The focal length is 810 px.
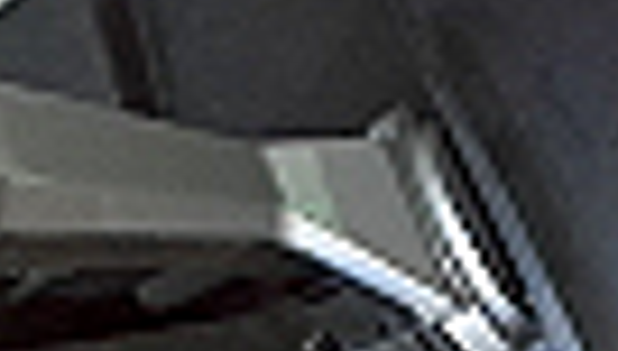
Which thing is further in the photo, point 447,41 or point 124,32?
point 124,32

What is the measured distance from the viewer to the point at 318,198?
10.54 inches

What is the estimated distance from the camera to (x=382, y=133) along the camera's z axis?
1.146 ft

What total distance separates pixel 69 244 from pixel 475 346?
19.8 cm

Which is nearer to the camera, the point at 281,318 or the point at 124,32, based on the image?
the point at 281,318

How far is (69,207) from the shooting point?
171 mm

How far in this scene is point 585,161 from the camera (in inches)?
14.96

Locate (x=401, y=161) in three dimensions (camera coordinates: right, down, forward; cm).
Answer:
(3.9, -0.5, 33.1)

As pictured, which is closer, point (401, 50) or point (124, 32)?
point (401, 50)

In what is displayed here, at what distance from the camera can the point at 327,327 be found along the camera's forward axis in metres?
0.255

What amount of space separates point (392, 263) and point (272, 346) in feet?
0.226

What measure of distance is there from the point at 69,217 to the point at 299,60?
343 mm

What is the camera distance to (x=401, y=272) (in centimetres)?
28.1

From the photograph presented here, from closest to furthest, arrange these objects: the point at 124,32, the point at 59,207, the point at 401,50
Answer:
the point at 59,207 < the point at 401,50 < the point at 124,32

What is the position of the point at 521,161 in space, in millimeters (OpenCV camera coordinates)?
(106, -7, 395)

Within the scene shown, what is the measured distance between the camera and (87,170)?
0.177m

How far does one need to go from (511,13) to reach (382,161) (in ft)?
0.494

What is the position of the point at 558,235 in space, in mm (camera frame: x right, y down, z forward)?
(120, 29, 379)

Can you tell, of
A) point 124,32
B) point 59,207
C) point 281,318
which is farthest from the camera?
point 124,32

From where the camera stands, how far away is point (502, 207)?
36.0 cm

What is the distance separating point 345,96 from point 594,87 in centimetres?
14.9

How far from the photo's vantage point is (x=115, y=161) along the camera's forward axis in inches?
7.39

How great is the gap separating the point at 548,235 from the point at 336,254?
0.158 m
